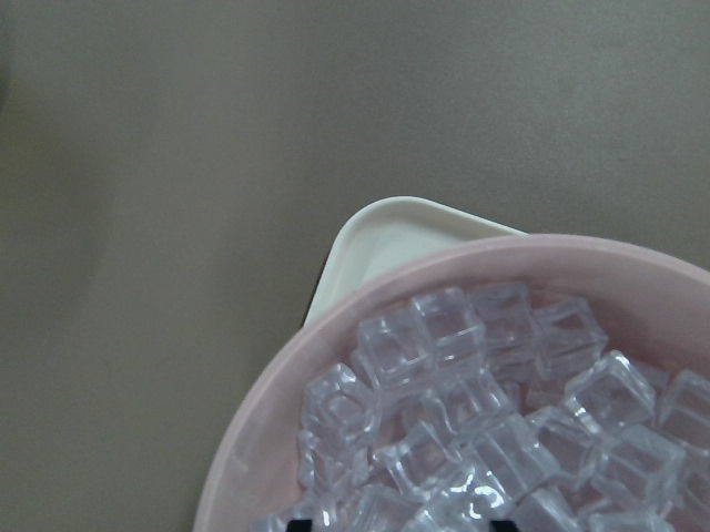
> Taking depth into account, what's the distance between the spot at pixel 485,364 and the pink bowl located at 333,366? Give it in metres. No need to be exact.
approximately 0.05 m
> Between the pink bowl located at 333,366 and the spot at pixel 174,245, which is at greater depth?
the spot at pixel 174,245
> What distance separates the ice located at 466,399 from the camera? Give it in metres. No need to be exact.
approximately 0.18 m
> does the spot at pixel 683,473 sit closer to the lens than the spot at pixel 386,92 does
yep
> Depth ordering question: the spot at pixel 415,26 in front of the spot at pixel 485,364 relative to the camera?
nope
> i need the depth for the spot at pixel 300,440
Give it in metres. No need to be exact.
approximately 0.19 m
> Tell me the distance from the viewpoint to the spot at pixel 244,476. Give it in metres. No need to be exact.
approximately 0.16 m
